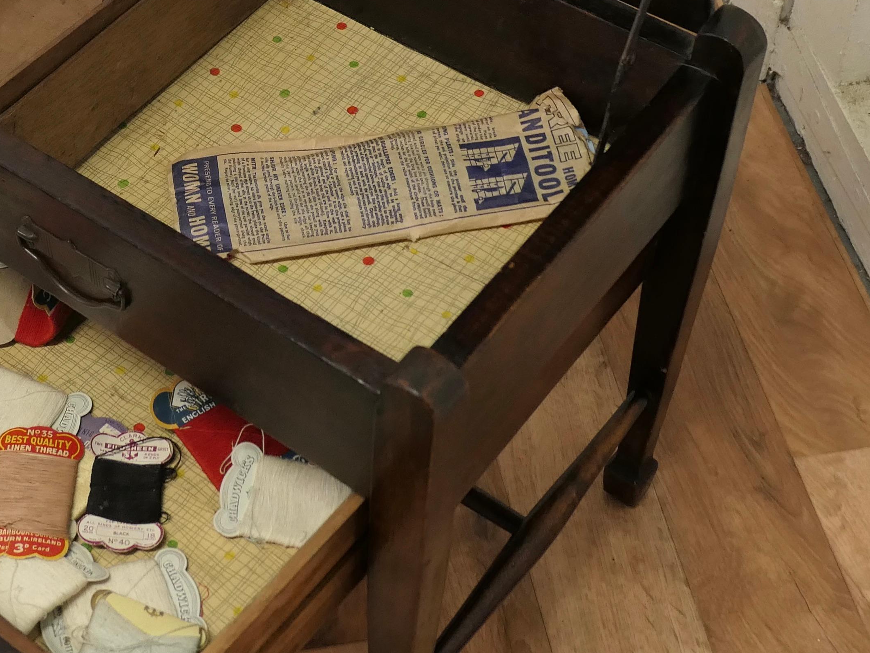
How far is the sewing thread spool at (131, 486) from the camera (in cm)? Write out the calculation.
Endpoints: (89, 487), (162, 497)
Real size: about 5.6 cm
Size in the image = sqrt((162 - 89)^2 + (497 - 487)^2) = 74 px
Focal length: about 1530 px
Distance = focal length * real size / size in the image = 1530 * 5.6 / 74 = 115.8 cm
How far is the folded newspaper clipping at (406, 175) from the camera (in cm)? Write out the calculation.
Endpoints: (178, 220), (589, 146)
Real size: about 33.6 cm
Size in the image = sqrt((589 - 178)^2 + (220 - 146)^2) = 418 px
Distance = focal length * real size / size in the image = 1530 * 33.6 / 418 = 123.0 cm
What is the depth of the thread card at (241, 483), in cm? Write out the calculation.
Endpoints: (249, 442), (226, 537)
Real size: about 7.3 cm
Size in the image = sqrt((249 - 226)^2 + (537 - 442)^2) = 98 px
Distance = focal length * real size / size in the image = 1530 * 7.3 / 98 = 114.0 cm
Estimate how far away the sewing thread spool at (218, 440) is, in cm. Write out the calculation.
Endpoints: (152, 402), (290, 450)
Real size: about 11.4 cm
Size in the image = sqrt((290 - 152)^2 + (450 - 402)^2) = 146 px
Distance = focal length * real size / size in the image = 1530 * 11.4 / 146 = 119.5 cm
